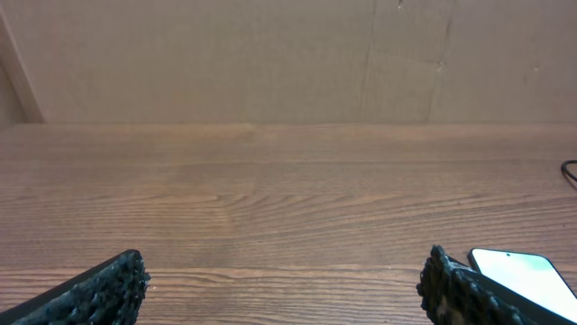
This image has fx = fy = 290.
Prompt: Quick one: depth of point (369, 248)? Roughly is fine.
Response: 13in

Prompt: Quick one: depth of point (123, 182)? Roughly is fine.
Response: 17in

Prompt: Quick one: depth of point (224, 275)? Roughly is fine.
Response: 11in

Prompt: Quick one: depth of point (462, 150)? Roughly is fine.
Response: 20in

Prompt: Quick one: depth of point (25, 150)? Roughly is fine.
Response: 20in

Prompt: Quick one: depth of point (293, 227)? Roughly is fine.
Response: 14in

